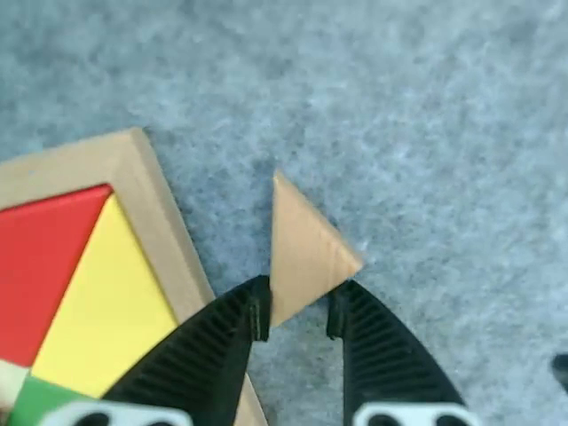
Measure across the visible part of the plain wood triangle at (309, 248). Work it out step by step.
Physical size ≈ 2.1 cm
Edges: (272, 248), (350, 248)
Size in the image = 350 - 272 = 78 px
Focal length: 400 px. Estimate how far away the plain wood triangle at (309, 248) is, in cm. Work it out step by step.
Depth = focal length × physical size / size in the image = 400 × 2.1 / 78 = 10.8 cm
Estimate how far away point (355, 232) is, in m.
0.112
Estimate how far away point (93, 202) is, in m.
0.097
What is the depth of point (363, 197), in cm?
10.7
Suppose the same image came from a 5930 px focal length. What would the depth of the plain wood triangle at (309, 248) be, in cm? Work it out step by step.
Depth = focal length × physical size / size in the image = 5930 × 2.1 / 78 = 159.7 cm
